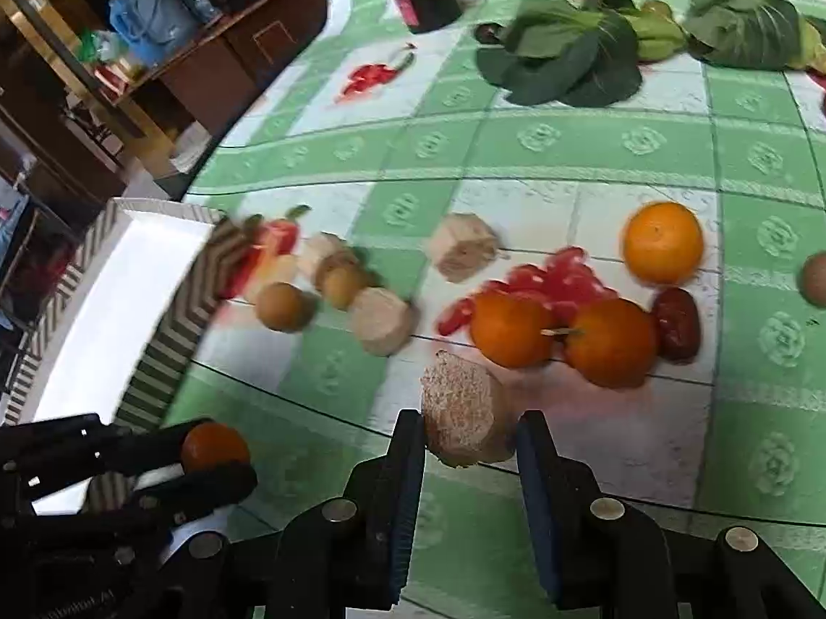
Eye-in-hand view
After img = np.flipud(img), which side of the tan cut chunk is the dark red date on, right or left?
right
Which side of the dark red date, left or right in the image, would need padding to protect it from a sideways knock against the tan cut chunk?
left
